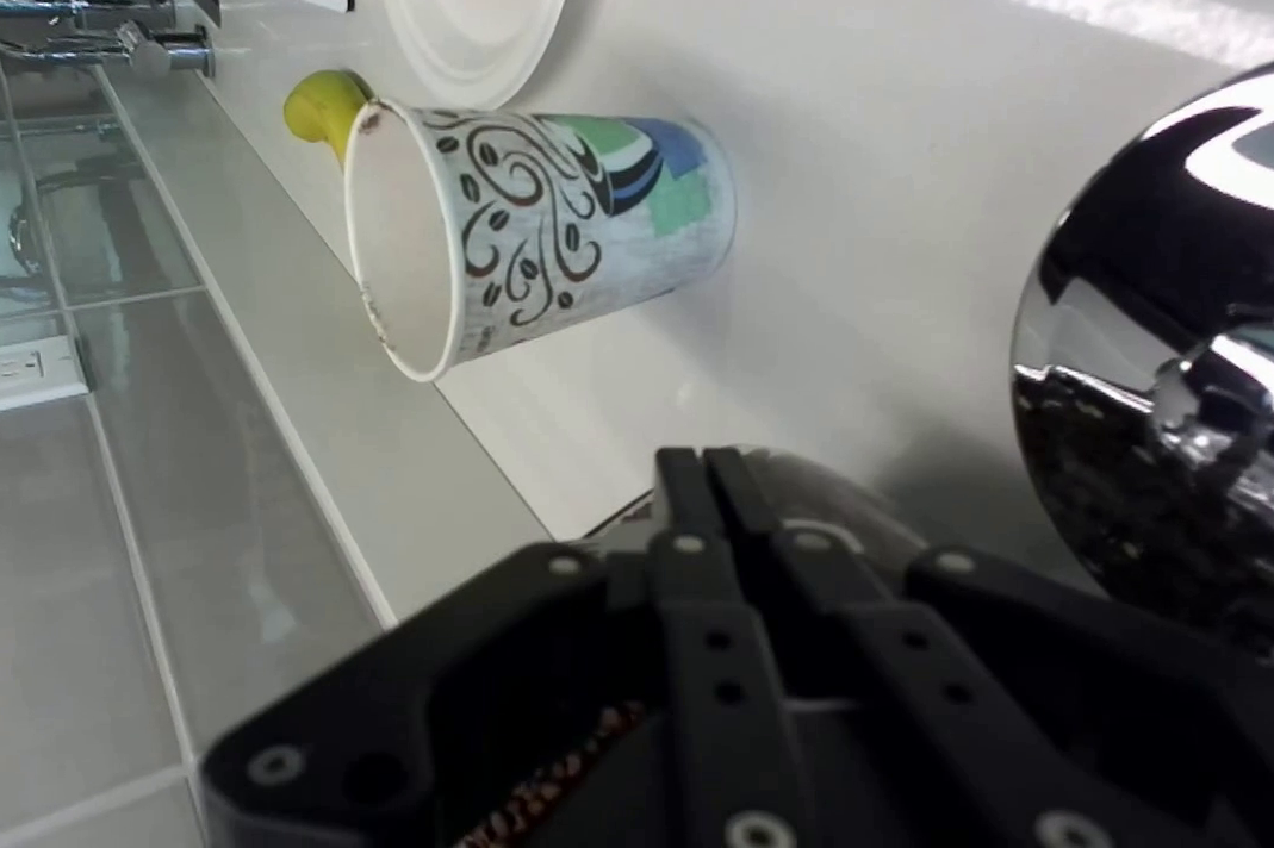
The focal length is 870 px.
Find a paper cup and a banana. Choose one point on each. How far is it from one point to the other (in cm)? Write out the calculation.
Paper cup: at (533, 220), depth ≈ 25.0 cm
Banana: at (321, 107), depth ≈ 56.0 cm
Gap in the image plane ≈ 19.9 cm
Depth gap = 56.0 − 25.0 = 31.0 cm
Distance = √(gap in the image plane² + depth gap²) = √(19.9² + 31.0²) = 36.8 cm
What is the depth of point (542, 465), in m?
0.466
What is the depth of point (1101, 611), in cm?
10.9
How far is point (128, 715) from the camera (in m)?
0.379
